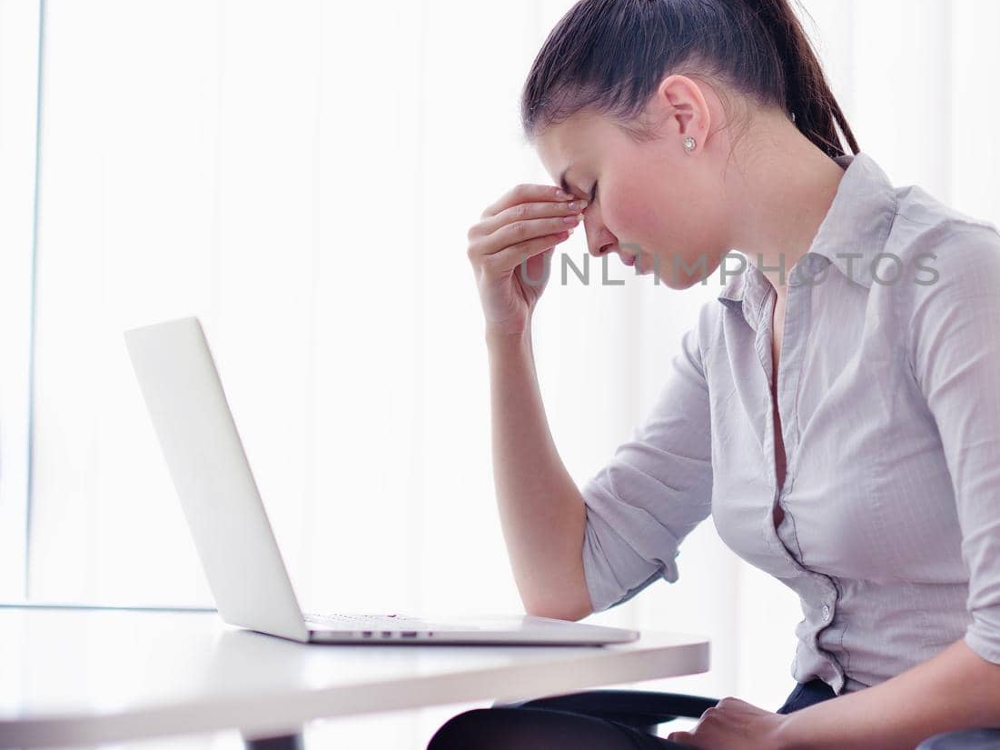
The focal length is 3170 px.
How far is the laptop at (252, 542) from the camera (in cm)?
243.3
